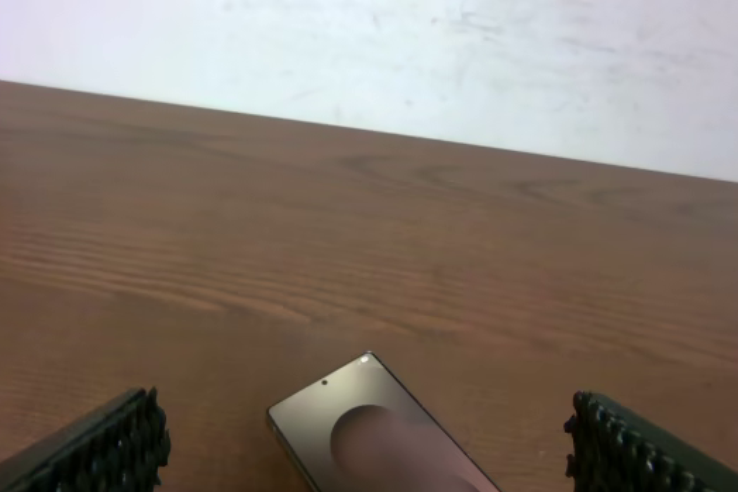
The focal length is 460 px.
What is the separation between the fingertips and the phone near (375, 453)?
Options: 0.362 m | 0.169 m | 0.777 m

0.169 m

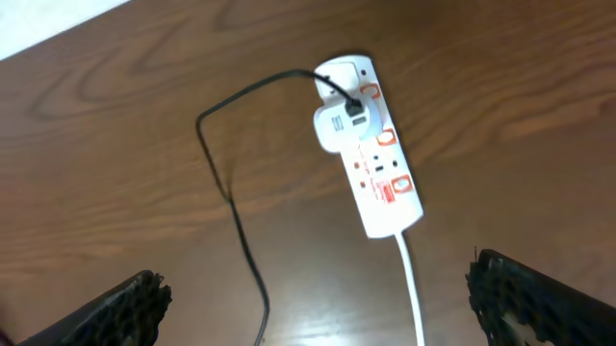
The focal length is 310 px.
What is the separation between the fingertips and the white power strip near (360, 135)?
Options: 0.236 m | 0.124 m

0.236 m

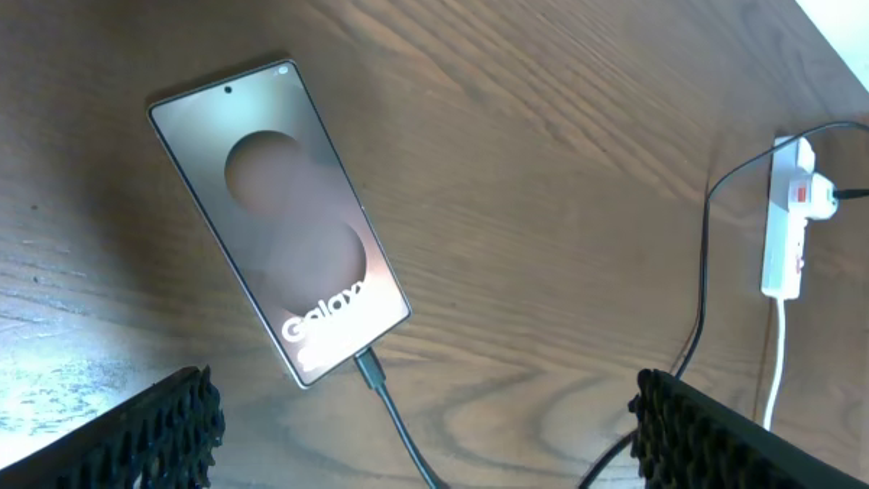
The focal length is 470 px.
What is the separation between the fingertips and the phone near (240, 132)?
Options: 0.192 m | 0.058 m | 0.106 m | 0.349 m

0.192 m

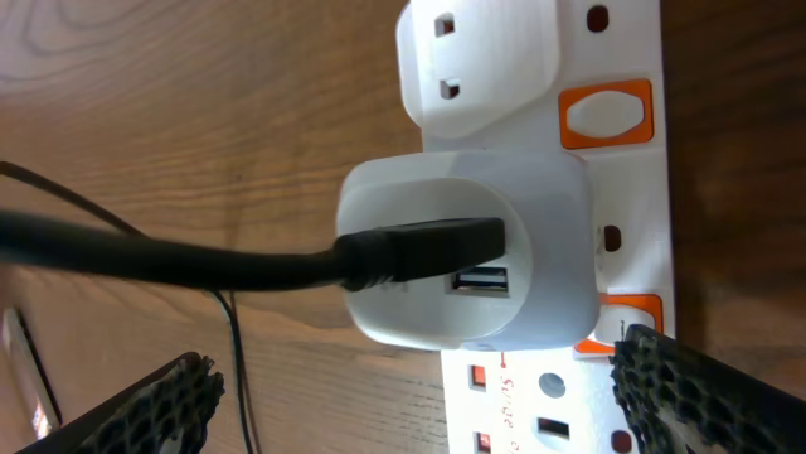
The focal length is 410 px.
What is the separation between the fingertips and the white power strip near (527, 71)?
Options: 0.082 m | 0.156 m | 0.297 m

0.082 m

